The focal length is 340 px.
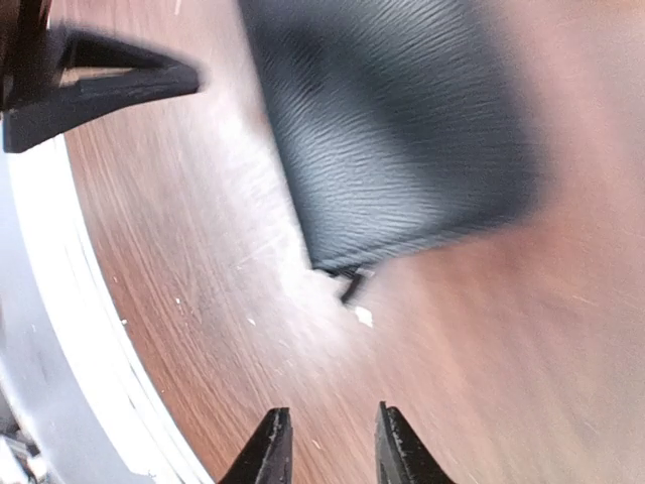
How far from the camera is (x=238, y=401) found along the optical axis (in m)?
0.199

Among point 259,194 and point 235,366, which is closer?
point 259,194

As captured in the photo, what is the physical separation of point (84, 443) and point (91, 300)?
23.5 centimetres

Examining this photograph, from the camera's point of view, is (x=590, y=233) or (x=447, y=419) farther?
(x=447, y=419)

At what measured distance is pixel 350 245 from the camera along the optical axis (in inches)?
6.03

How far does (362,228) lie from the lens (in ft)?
0.494

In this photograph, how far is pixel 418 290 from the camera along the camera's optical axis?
0.154 meters

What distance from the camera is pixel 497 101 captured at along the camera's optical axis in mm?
131

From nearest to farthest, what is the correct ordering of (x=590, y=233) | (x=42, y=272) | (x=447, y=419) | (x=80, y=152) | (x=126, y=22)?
(x=590, y=233), (x=447, y=419), (x=126, y=22), (x=80, y=152), (x=42, y=272)

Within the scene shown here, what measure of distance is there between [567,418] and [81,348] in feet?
1.248

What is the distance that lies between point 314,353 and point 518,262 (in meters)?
0.112

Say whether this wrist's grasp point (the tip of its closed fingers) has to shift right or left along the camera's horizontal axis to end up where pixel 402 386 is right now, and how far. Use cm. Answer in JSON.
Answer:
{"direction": "right", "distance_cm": 3.7}

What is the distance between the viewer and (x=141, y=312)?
21.5 cm

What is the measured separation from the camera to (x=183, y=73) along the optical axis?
111 mm

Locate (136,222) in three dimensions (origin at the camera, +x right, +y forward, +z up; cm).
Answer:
(-12.8, 20.4, 1.2)

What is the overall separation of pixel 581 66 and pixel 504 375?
0.155m

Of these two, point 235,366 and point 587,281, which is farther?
point 235,366

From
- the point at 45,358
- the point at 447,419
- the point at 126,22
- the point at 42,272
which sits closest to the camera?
the point at 447,419

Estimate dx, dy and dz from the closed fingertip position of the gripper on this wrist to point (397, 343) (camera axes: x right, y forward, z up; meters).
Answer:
(0.033, 0.069, 0.004)

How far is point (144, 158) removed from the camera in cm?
19.5

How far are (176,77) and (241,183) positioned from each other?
2.89 inches

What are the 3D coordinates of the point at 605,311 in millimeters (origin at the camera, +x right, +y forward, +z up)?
(135, 126, -35)

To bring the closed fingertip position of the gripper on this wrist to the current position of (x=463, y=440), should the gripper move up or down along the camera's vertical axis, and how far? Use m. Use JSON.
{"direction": "down", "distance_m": 0.056}

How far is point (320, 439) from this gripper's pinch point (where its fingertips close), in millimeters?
114

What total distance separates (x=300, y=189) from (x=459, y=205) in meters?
0.072

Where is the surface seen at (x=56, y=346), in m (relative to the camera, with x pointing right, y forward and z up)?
(-0.285, 0.270, -0.112)

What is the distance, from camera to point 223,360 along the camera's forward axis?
197mm
